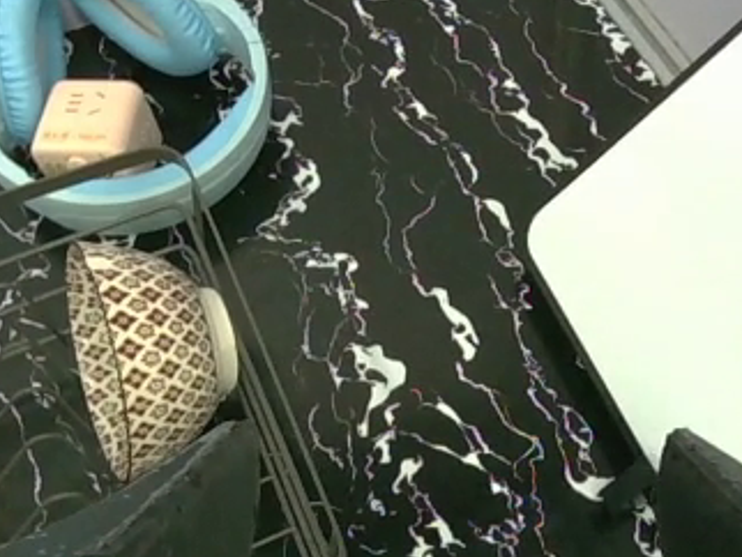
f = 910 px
1. If you want to line up with the beige bowl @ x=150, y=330, is it a left or a right move?
left
